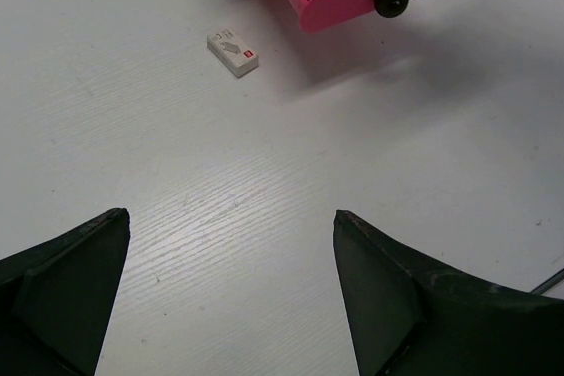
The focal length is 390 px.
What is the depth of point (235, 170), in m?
0.387
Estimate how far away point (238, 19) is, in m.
0.458
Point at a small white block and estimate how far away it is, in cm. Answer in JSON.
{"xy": [225, 44], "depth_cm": 42.3}
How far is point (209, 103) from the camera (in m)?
0.414
